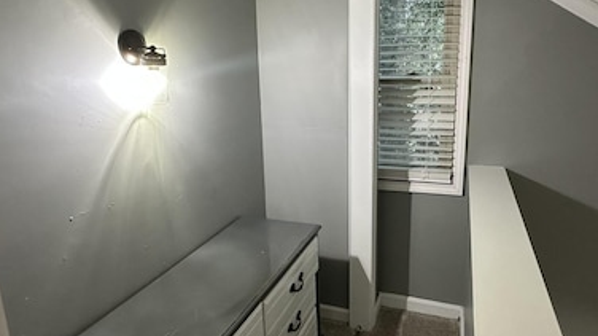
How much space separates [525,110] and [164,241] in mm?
1864

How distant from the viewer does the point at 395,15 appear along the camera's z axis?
6.87ft

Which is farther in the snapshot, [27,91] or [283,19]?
[283,19]

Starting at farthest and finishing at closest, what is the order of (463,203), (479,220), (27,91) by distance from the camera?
(463,203) > (479,220) > (27,91)

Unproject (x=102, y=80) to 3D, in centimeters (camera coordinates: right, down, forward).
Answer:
(-65, -29, 130)

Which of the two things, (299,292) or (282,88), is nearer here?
(299,292)

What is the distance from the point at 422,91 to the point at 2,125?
187 cm

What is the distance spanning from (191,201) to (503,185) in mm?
1473

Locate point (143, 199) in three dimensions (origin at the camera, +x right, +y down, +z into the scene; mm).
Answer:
(-582, 116, 1506)

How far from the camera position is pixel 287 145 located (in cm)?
230

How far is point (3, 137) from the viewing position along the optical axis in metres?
1.05

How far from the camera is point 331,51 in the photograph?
6.79 ft

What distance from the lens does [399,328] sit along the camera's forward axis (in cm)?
235

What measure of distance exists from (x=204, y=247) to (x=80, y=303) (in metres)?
0.61

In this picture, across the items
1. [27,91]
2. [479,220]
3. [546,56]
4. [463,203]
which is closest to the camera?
[27,91]

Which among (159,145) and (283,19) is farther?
(283,19)

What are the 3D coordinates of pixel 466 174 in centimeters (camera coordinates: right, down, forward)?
(96, 3, 215)

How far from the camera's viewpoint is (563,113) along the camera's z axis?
1894 mm

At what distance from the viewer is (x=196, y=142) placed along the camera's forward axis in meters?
1.78

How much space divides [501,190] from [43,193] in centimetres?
180

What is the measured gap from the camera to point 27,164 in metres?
1.11

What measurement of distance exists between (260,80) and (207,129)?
55cm

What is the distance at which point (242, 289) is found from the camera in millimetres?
1514
